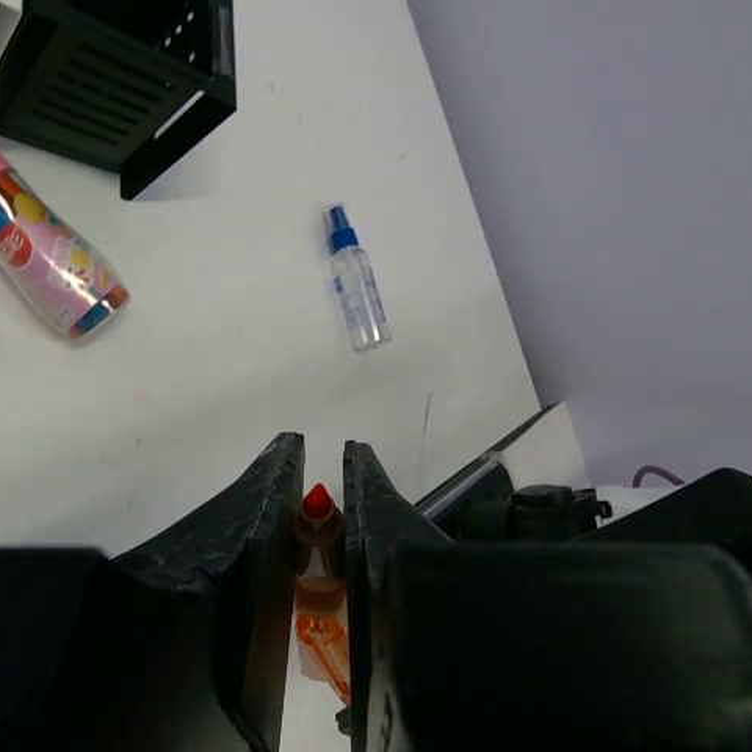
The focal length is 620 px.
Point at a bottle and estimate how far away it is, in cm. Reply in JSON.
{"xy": [357, 289], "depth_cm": 54.6}
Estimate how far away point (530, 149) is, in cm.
74.6
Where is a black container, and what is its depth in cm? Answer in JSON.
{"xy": [113, 80], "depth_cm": 31.5}
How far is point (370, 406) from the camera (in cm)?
55.5
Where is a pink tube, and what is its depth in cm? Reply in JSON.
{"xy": [19, 235], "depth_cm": 32.7}
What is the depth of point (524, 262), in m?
0.79
